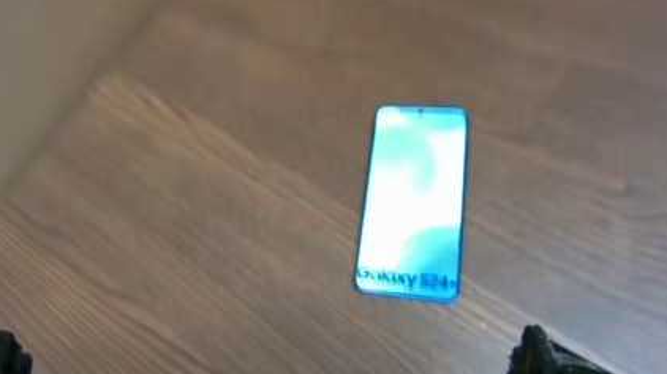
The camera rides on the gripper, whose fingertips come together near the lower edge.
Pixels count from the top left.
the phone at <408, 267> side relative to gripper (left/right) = Right.
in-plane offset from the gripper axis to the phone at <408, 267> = Right 10 cm, down 15 cm.
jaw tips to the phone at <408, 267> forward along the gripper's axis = 24 cm.
